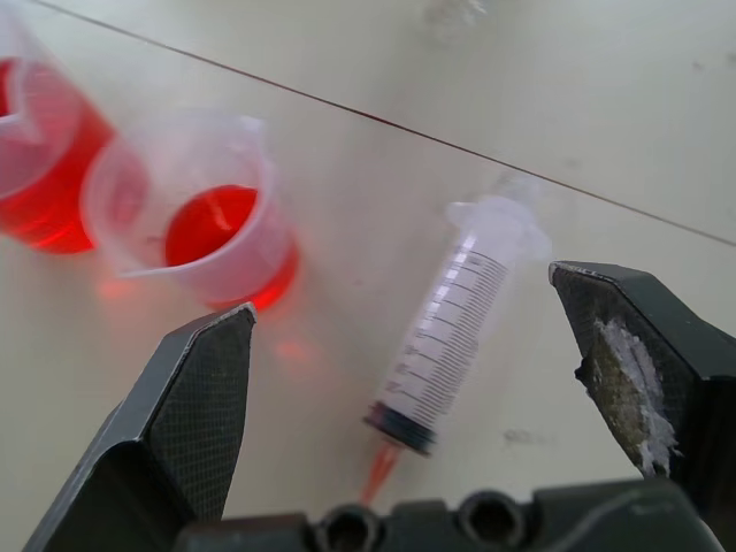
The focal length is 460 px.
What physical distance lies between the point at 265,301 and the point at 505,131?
0.622 feet

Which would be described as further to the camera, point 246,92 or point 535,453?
point 246,92

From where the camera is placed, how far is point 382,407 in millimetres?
213

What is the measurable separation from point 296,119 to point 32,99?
14.6cm

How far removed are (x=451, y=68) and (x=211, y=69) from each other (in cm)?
16.8

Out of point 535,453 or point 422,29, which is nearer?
point 535,453

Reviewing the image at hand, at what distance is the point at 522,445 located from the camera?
21.9cm

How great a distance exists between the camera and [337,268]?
0.838 feet

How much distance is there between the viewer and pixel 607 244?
0.880 ft

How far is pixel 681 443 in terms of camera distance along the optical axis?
2.39 inches

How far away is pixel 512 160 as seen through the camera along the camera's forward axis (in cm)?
28.8

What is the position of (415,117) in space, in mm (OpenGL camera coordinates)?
(36, 105, -300)

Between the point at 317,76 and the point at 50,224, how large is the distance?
7.46 inches

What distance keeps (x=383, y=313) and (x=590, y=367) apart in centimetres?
16.0

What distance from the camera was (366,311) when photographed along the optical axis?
243 millimetres

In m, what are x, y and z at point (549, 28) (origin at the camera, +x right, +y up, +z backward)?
(0.137, 0.181, -0.328)

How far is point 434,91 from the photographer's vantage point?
1.009 feet

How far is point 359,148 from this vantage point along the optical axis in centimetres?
29.1

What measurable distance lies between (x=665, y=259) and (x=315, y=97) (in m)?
0.243

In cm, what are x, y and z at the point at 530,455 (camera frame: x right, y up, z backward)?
(8.1, -8.7, -21.8)

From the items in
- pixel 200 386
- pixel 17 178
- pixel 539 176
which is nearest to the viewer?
pixel 200 386

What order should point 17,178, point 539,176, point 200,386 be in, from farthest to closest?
1. point 539,176
2. point 17,178
3. point 200,386

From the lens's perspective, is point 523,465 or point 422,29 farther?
point 422,29
